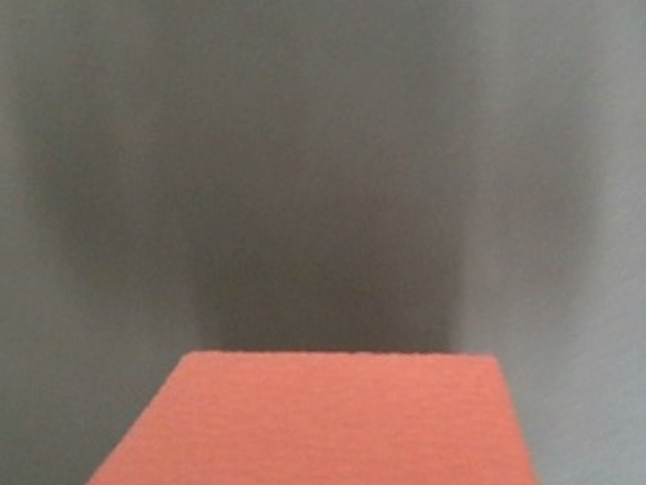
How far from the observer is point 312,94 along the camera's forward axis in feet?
0.683

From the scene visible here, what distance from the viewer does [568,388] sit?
0.203 meters

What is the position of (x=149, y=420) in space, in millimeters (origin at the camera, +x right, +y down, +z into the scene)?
(-26, 27, 124)

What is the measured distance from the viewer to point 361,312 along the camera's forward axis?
21.4 cm

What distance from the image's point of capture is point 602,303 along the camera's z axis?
0.650 feet

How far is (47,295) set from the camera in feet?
0.773

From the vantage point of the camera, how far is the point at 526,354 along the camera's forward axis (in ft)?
0.672

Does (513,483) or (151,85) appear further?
(151,85)

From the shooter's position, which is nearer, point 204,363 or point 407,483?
point 407,483

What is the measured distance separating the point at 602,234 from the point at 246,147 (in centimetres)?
9.2

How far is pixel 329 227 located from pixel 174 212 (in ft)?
0.138

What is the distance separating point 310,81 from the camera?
20.8 centimetres

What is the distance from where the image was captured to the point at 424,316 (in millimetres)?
210

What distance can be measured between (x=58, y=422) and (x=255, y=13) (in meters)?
0.129

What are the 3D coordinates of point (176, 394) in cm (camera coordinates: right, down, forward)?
(-2.3, 2.5, 13.3)

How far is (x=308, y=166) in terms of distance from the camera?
21.1 centimetres

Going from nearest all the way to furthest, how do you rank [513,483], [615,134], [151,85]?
[513,483], [615,134], [151,85]

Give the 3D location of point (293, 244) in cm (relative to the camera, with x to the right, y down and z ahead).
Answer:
(-0.7, 0.1, 21.5)

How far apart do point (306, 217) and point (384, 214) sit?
20 mm

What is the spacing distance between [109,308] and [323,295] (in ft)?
0.201

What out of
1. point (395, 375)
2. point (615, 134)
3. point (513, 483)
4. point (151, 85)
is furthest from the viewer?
point (151, 85)
